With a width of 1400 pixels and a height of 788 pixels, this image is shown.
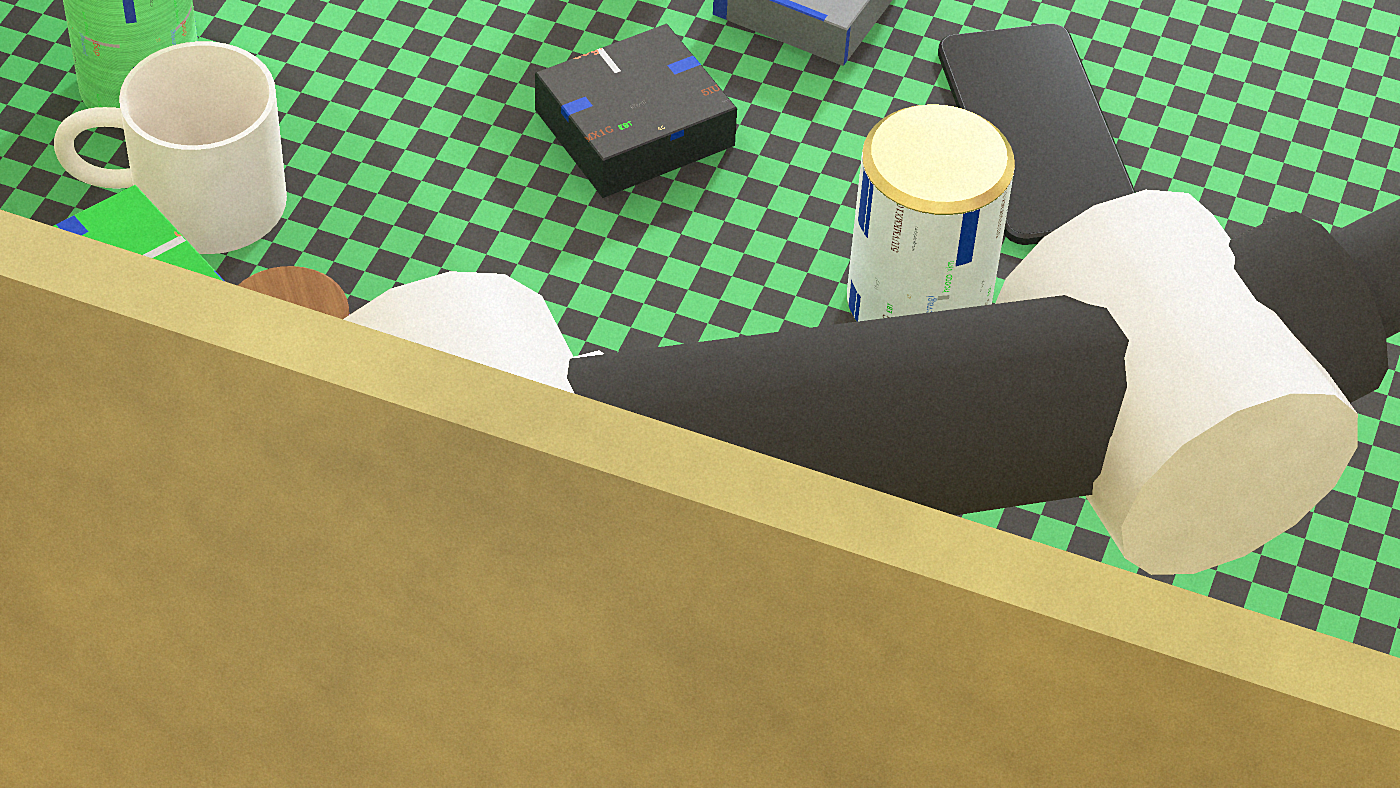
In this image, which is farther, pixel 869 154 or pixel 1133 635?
pixel 869 154

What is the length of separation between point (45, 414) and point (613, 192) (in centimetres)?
76.9

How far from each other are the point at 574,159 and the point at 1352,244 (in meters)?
0.568

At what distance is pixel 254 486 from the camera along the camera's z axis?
2.519 ft

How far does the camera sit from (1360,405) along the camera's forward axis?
1.456 m

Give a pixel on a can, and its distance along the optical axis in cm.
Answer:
(928, 213), 138.5 cm

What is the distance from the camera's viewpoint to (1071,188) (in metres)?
1.535

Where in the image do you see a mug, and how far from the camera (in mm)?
[195,110], 1518 mm

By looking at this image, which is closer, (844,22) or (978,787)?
(978,787)

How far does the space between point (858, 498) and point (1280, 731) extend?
0.373ft

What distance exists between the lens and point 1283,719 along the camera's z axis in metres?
0.678

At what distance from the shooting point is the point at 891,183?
1.391 meters

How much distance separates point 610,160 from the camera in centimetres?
151.0

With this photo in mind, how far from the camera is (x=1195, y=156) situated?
1.565 m

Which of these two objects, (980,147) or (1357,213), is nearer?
(980,147)

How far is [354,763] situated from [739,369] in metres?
0.213

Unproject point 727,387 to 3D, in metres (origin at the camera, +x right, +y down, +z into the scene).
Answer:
(0.009, -0.002, 0.986)

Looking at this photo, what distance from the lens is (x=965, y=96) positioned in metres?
1.577

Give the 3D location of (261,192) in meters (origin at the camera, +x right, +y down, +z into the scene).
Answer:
(-0.224, -0.103, 1.481)
